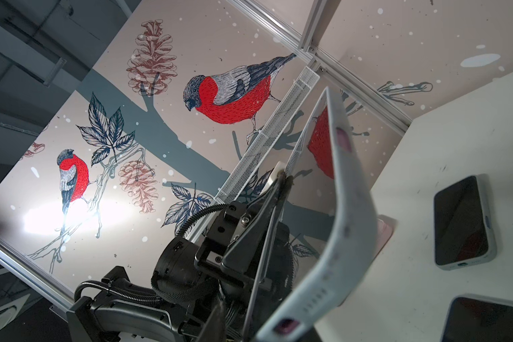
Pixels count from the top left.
**Which direction of camera yaw, right or left, would take the phone case at [349, 224] farther from the middle of the image?
Options: right | left**
left

**To push the phone case at [349, 224] out of the shot without it ever being centred, should the camera turn right or left?
Options: left | right**
left

